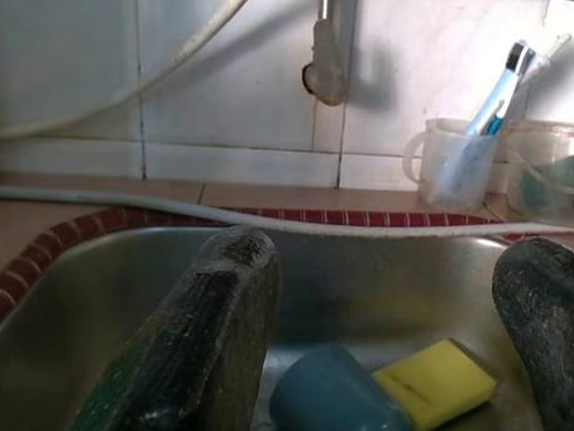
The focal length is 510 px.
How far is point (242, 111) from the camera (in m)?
0.479
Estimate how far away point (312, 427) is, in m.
0.365
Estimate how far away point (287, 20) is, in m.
0.455
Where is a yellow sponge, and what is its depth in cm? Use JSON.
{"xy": [438, 384], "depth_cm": 44.9}
